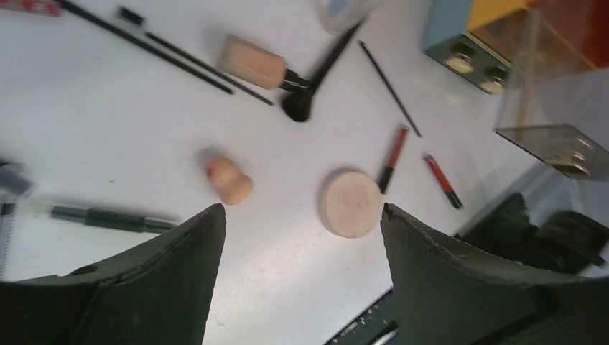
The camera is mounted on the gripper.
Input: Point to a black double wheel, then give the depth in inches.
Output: This photo doesn't show any black double wheel.
Input: tool tip to the disc, distance please
[inches]
Output: roughly 10.2 inches
